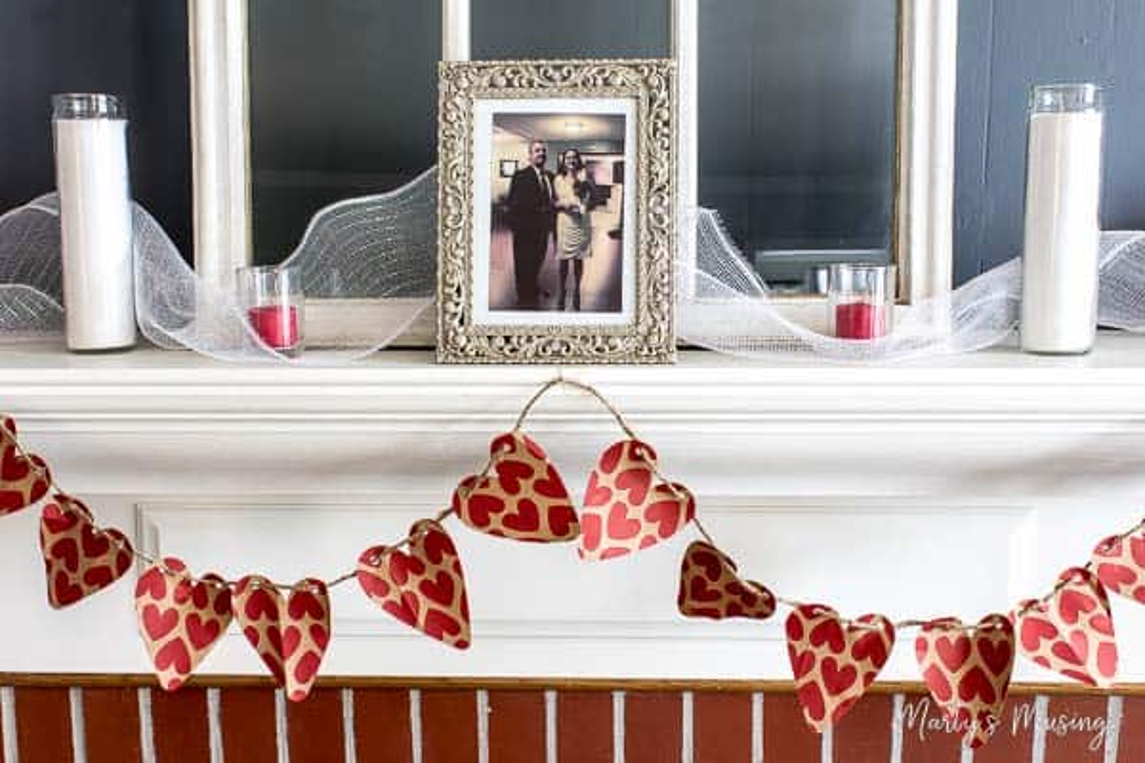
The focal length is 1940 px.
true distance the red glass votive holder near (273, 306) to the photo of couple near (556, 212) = 0.23 m.
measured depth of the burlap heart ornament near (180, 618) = 1.46 m.
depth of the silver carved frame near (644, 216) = 1.47 m.
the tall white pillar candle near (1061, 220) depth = 1.46 m.
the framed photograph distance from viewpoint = 1.49 m.
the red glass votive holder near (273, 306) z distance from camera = 1.50 m.
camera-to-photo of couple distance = 1.49 m.
